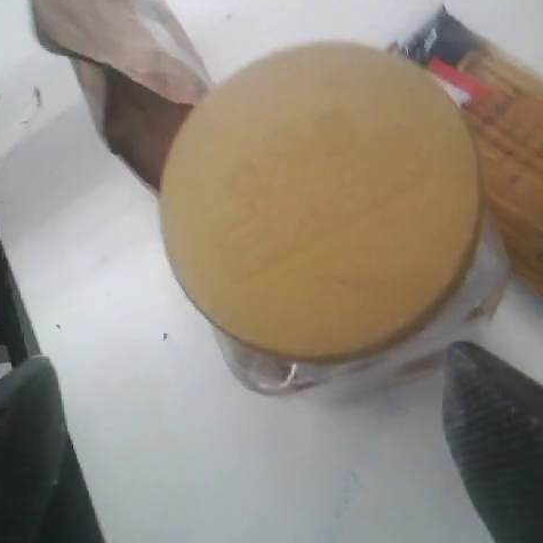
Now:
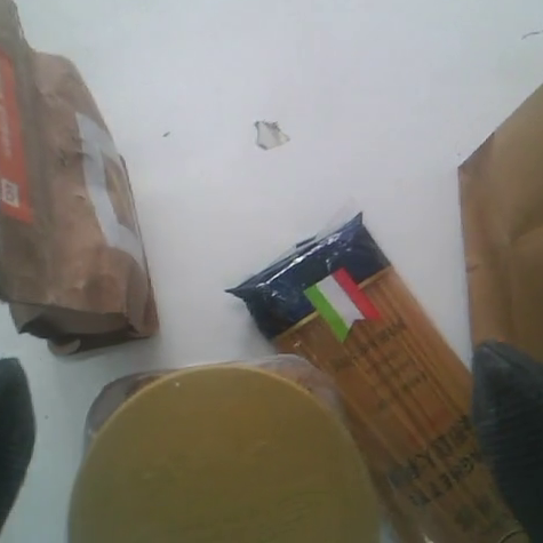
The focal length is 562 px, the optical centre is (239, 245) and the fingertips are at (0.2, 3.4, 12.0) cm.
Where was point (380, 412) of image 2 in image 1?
[513, 186]
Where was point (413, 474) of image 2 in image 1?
out of view
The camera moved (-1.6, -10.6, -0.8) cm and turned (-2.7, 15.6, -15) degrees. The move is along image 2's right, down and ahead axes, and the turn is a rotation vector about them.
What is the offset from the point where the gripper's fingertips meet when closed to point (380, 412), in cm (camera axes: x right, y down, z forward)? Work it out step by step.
In image 1: (513, 186)
Lens distortion: small
With the camera's turn undone = (513, 186) rotated by (2.7, -15.6, 15) degrees = (353, 214)
Shift in y = 214 - 412 = -198 px
Pixels from centre = 214 - 245 = -31 px
Depth = (focal length * move down - pixels from centre * move ahead) / shift = (562 * (-10.6) - (-31) * (-0.8)) / (-198) = (-5957.2 - 24.8) / (-198) = -5982 / (-198) = 30.2 cm
Right of the camera = (x - centre x) * depth / focal length = (380 - 239) * 30.2 / 562 = 7.6 cm
Down from the camera = (y - centre y) * depth / focal length = (412 - 245) * 30.2 / 562 = 9.0 cm
Offset = (right, down, depth) - fingertips = (7.6, 9.0, 30.2) - (0.2, 3.4, 12.0) = (7.4, 5.6, 18.2) cm
Between the fingers? no
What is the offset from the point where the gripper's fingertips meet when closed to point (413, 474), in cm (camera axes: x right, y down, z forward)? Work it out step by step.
In image 1: out of view, so can't triangulate
Estimated depth: about 29.6 cm
Right of the camera: about 9.0 cm
Down from the camera: about 12.0 cm
Offset = (right, down, depth) - fingertips = (9.0, 12.0, 29.6) - (0.2, 3.4, 12.0) = (8.8, 8.6, 17.6) cm
Between the fingers? no
